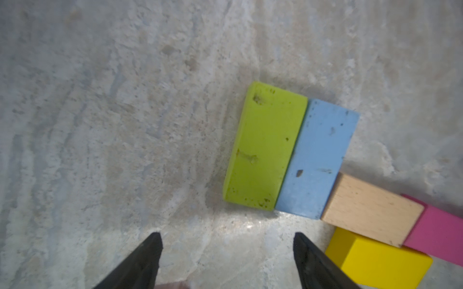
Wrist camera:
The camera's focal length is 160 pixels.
[request] If I want the fingers aimed exactly at the green block at [265, 147], how do I shift them without going forward, in centimetres? No need to be exact.
[reply] Right: 2 centimetres; up: 5 centimetres.
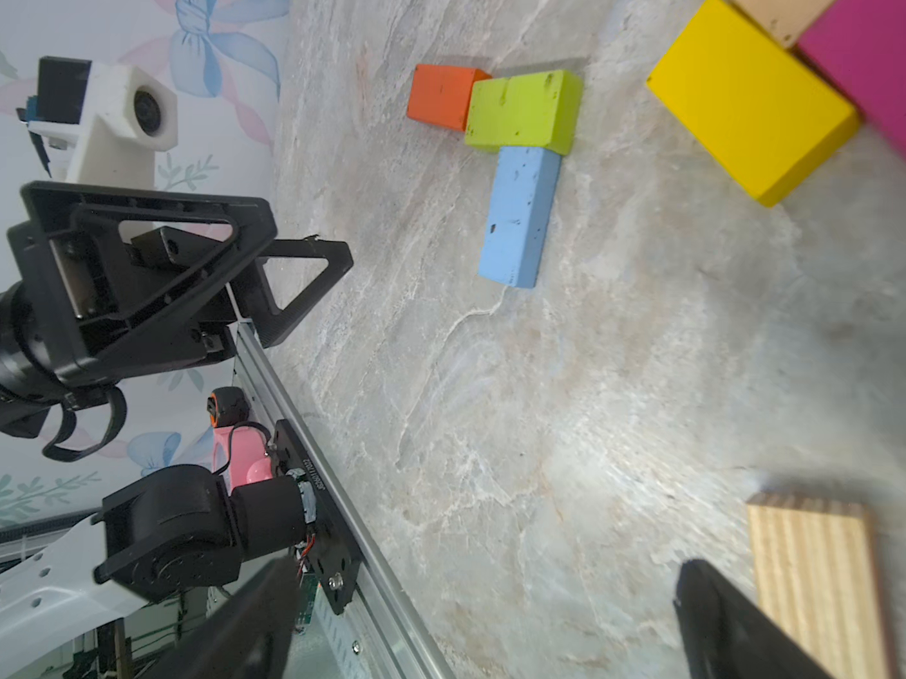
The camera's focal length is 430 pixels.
[request] If I want the fingers aimed exactly at the yellow block at [749, 97], how do I shift them without going forward, in centimetres? No need to be exact.
[reply] Right: 8 centimetres; up: 9 centimetres.
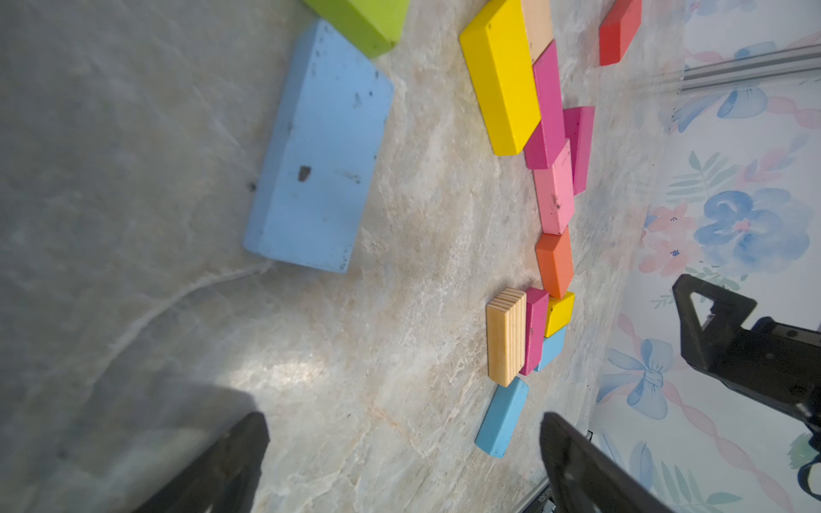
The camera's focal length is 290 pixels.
[request] If I want the fingers aimed exactly at the pale blue block, how do I shift them without going forward, in centimetres? No need to be exact.
[reply] Left: 2 centimetres; up: 8 centimetres.
